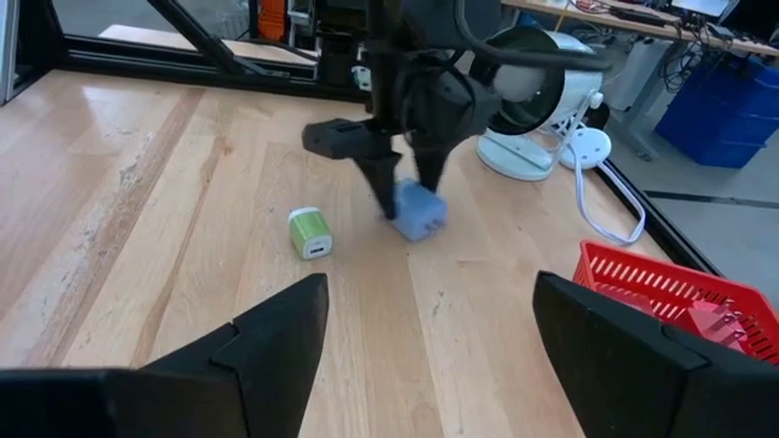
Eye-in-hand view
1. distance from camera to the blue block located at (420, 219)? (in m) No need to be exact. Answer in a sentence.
The camera is 0.35 m from the blue block located at (420, 219).
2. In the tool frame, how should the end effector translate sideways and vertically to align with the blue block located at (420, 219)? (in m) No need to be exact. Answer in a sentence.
In the gripper's own frame, pointing the fingers straight at the blue block located at (420, 219) calls for a shift of 0.01 m right and 0.07 m down.
